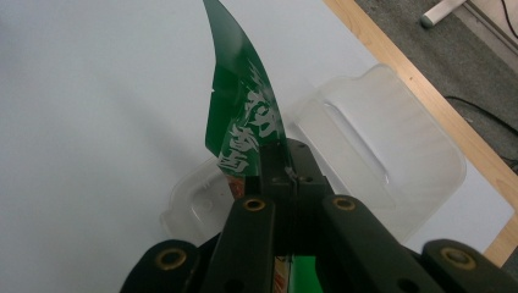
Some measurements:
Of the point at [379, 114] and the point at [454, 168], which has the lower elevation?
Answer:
The point at [379, 114]
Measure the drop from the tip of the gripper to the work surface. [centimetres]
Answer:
18.4 cm
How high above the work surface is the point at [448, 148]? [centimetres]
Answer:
8.8 cm
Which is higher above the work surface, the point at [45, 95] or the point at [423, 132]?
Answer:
The point at [423, 132]
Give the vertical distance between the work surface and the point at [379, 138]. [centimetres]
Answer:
1.7 cm
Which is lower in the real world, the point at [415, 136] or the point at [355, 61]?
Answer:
The point at [355, 61]
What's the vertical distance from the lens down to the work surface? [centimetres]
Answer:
29.2 cm
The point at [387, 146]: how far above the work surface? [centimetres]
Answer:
1.9 cm
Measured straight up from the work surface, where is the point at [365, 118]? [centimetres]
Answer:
2.2 cm
